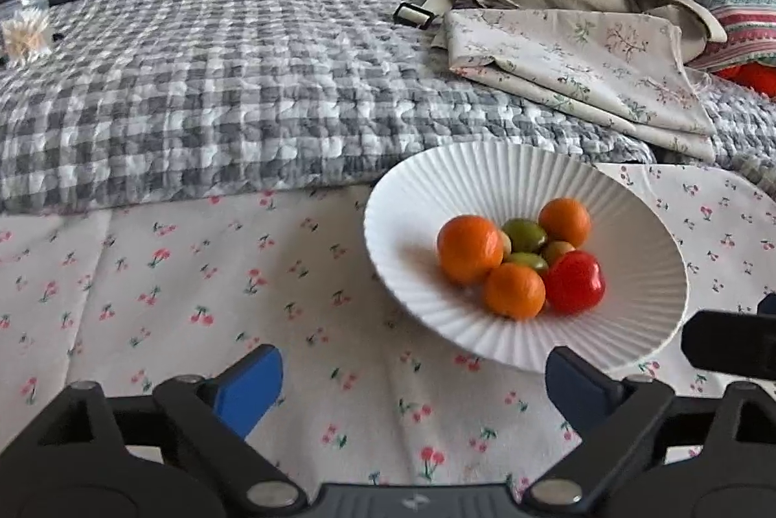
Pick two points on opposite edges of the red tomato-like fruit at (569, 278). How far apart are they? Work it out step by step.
Physical size ≈ 3.7 cm
Edge pixels: (559, 258), (586, 311)
Size in pixels = √((586 − 559)² + (311 − 258)²) = 59 px
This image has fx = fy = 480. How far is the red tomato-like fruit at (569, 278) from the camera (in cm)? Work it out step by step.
Depth = focal length × physical size ÷ size in pixels = 480 × 3.7 ÷ 59 = 30.1 cm
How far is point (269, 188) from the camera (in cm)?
35.1
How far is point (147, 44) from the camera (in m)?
0.42
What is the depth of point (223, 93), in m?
0.36
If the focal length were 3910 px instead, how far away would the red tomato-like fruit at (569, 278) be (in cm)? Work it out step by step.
Depth = focal length × physical size ÷ size in pixels = 3910 × 3.7 ÷ 59 = 245.2 cm
